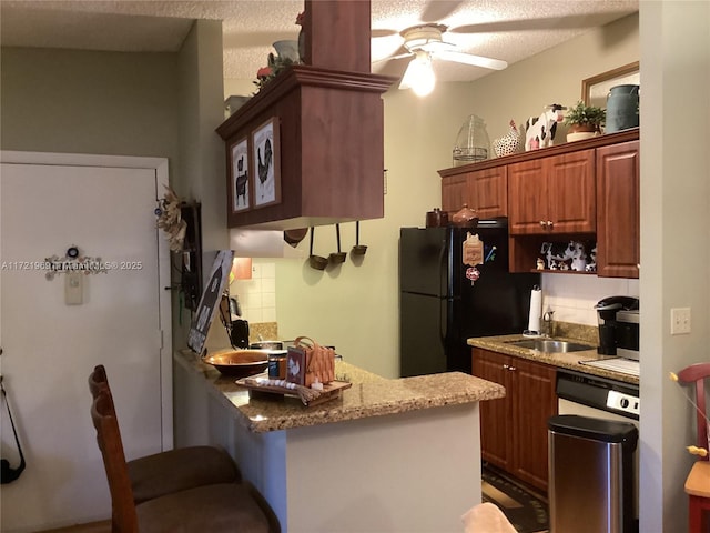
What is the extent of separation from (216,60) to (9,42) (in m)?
1.14

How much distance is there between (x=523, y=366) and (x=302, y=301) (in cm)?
157

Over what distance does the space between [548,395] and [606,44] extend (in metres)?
2.07

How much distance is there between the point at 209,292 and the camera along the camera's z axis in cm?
279

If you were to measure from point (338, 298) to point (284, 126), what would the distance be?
2.47 metres

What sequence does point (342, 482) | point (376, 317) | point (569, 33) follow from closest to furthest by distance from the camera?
1. point (342, 482)
2. point (569, 33)
3. point (376, 317)

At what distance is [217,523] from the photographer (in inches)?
80.8

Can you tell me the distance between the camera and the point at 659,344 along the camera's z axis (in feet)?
8.27

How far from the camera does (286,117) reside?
210 centimetres

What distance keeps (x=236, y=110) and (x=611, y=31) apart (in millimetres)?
2320

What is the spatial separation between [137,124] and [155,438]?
1.79 metres

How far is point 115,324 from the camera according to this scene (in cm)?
352

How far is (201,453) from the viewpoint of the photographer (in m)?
2.70

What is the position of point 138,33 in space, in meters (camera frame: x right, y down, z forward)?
(-1.10, -1.18, 3.19)

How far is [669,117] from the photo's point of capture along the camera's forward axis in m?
2.50

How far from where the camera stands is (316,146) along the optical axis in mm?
1994

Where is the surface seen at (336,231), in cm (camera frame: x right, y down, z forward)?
(-13, -25, 443)

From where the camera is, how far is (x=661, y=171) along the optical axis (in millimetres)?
2492

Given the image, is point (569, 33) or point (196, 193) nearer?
point (196, 193)

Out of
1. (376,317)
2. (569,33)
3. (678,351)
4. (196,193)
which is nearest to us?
(678,351)

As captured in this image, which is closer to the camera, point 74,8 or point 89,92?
point 74,8

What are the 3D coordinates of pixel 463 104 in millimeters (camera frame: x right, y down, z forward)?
(828, -1235, 4797)

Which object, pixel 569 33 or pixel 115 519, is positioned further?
pixel 569 33
